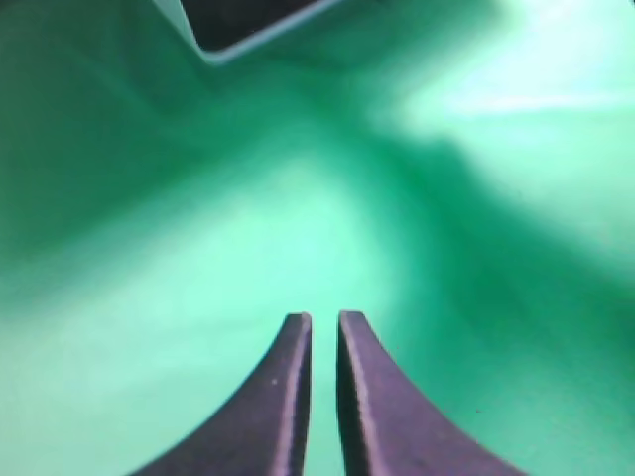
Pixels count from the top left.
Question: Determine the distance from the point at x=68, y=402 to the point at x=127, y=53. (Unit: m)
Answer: 0.357

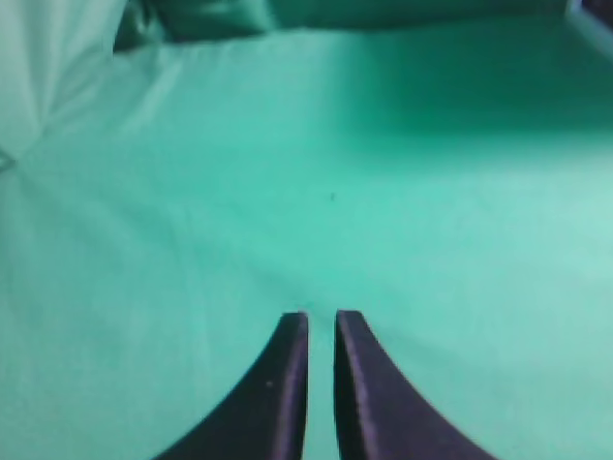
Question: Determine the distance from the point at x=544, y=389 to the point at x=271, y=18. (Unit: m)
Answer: 0.593

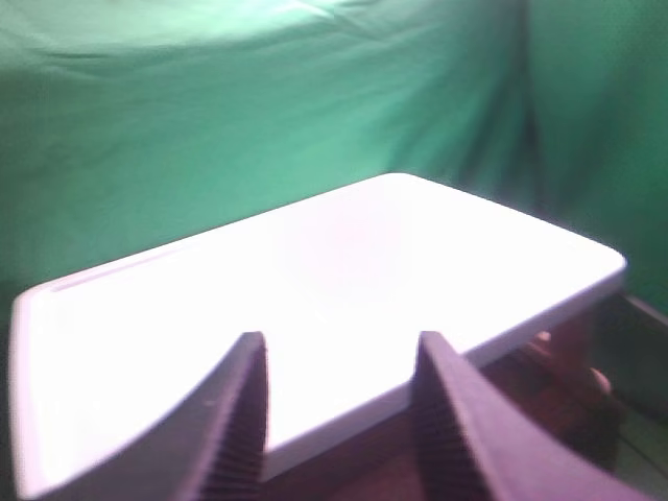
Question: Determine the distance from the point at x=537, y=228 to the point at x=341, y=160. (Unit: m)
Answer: 0.232

